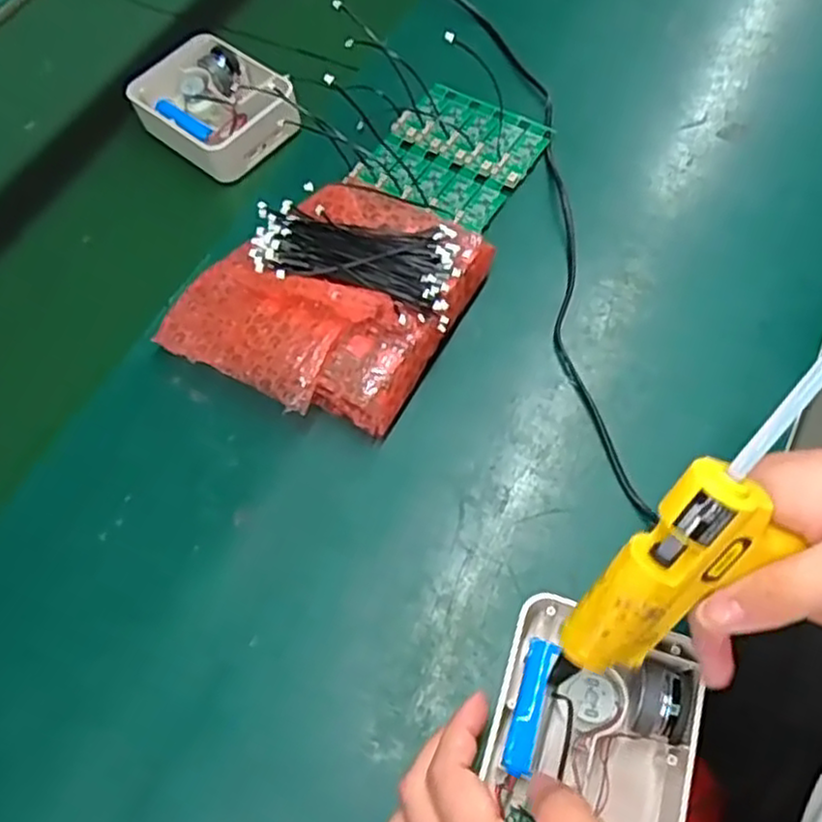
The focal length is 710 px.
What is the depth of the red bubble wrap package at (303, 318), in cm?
51.0
